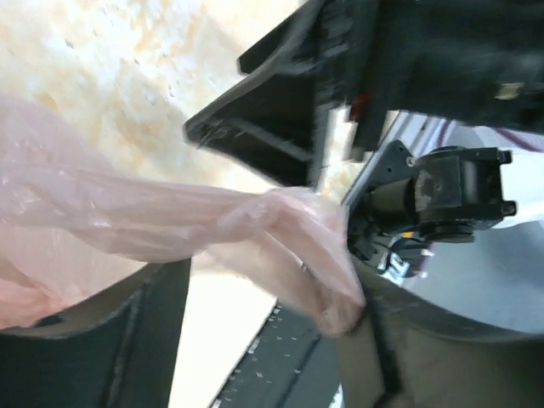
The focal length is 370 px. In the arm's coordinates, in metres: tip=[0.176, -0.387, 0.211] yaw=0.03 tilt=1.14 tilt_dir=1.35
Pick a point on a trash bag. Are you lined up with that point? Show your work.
Trash bag: pixel (28, 255)
Spot straight below the gripper: (149, 266)
Error right in the picture ≈ -0.091 m
Error up in the picture ≈ 0.006 m
Picture right, in the arm's axes = (cos(yaw), sin(yaw)) = (cos(0.03), sin(0.03)) = (1.000, 0.030)
Picture up, in the arm's axes = (-sin(yaw), cos(yaw)) = (-0.030, 1.000)
Move = error right · picture right + error up · picture up = -0.091 · (1.000, 0.030) + 0.006 · (-0.030, 1.000) = (-0.091, 0.003) m
New position = tip + move = (0.176, -0.387) + (-0.091, 0.003) = (0.085, -0.384) m
Length of the move = √((-0.091)² + 0.003²) = 0.091 m
Lined up (within 0.02 m)? 0.091 ≥ 0.02, so no
